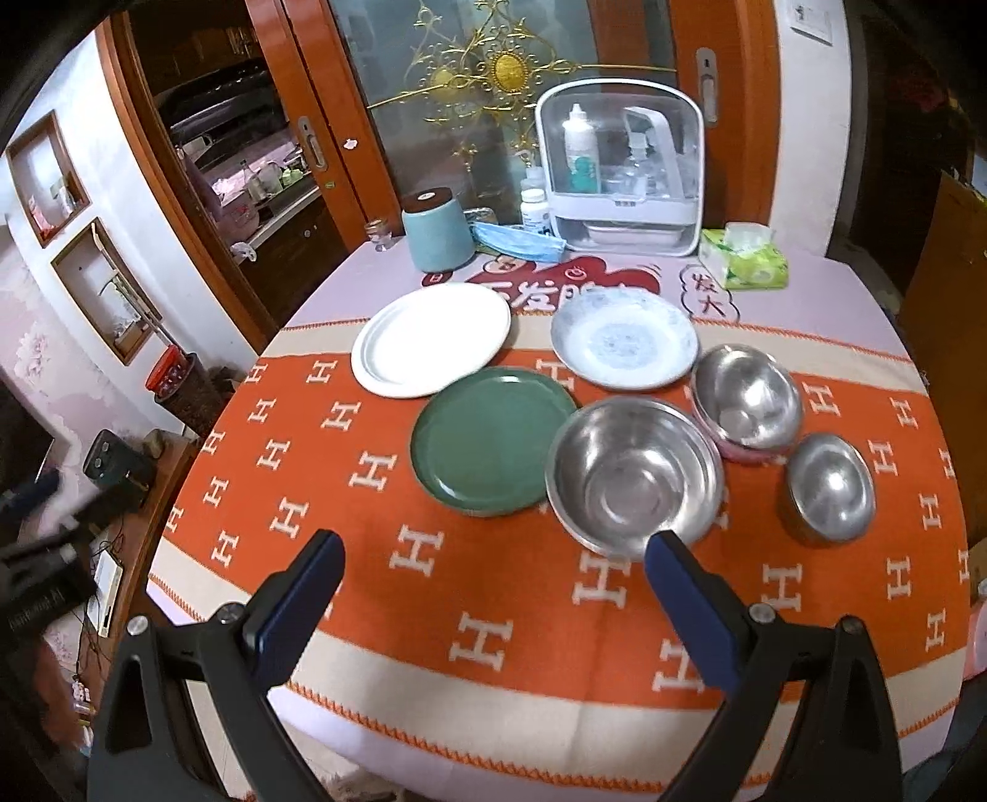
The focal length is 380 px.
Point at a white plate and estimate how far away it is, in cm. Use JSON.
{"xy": [432, 340], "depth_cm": 51.0}
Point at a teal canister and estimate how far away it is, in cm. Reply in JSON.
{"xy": [435, 232], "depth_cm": 56.5}
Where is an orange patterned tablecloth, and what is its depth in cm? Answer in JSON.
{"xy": [432, 587], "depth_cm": 31.6}
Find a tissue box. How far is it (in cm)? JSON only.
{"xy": [747, 260], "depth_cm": 43.3}
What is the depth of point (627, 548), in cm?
26.2
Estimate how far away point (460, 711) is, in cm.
24.4
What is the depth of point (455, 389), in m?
0.431
